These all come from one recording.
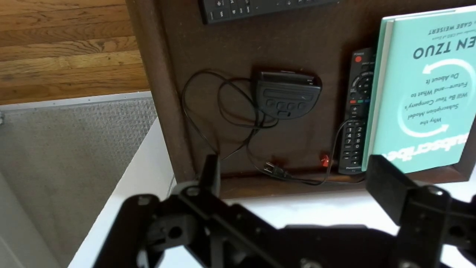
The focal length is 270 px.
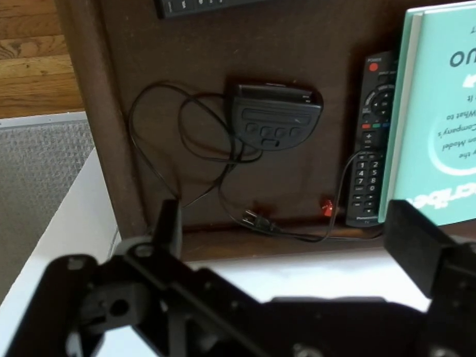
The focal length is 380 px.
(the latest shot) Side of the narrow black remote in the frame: right.
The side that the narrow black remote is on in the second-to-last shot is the right.
